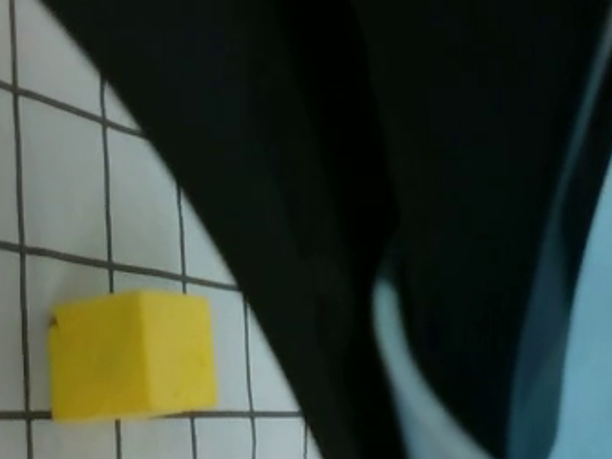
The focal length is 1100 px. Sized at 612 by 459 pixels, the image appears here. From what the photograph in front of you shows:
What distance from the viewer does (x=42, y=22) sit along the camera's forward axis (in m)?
0.325

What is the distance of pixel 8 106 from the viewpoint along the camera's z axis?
0.306 metres

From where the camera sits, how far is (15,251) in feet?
0.980

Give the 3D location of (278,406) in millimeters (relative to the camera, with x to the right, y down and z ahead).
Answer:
(-10, 65, 403)

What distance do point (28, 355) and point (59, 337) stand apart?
11mm

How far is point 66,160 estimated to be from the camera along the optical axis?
322mm

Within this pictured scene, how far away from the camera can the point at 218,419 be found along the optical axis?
0.367m

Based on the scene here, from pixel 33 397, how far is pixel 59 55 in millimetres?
102

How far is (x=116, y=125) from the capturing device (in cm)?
34.6

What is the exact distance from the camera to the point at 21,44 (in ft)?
1.034

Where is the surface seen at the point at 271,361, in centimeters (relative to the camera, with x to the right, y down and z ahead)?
(-1.3, 4.9, 40.5)

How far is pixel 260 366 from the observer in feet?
1.299

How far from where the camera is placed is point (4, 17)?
31.1cm

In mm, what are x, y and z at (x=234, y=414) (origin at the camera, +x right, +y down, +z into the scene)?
(-24, 63, 375)
